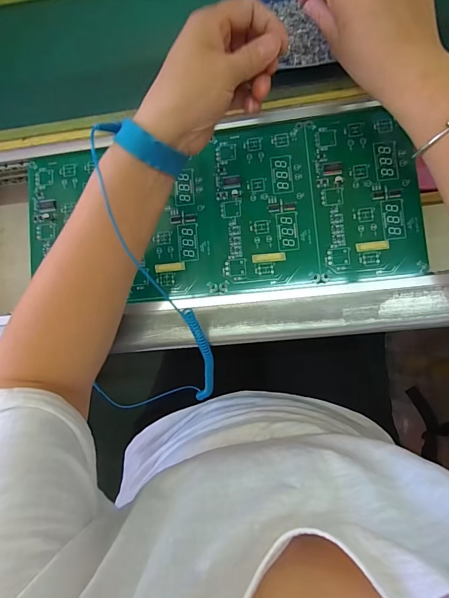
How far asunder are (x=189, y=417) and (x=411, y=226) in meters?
0.35

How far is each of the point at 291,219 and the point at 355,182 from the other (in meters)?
0.07

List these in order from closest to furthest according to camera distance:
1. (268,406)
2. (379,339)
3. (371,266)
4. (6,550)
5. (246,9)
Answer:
(6,550)
(246,9)
(371,266)
(268,406)
(379,339)

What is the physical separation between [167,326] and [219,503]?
0.17 metres

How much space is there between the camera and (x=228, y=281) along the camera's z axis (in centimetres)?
37.8

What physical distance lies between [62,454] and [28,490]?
0.03 m

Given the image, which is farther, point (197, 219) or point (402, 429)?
point (402, 429)

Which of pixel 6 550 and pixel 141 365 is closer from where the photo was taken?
pixel 6 550

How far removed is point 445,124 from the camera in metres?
0.28

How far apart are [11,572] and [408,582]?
0.21 metres

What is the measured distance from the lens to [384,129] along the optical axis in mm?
380

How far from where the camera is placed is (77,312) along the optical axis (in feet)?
1.01

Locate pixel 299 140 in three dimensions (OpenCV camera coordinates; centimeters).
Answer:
(7.7, -16.4, 38.8)

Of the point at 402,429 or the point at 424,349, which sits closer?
the point at 424,349

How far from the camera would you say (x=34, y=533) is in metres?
0.21

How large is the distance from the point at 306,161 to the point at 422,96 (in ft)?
0.39

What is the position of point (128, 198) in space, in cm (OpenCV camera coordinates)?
(-7.1, -7.5, 27.9)

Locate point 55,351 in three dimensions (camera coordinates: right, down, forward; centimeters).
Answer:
(-13.9, 4.3, 30.7)

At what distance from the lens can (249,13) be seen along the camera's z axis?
29.0cm

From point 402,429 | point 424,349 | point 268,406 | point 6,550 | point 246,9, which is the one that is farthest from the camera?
point 402,429

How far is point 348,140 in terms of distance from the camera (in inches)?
15.07

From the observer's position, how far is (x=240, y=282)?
1.236ft

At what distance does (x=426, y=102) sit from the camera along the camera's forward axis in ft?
0.94
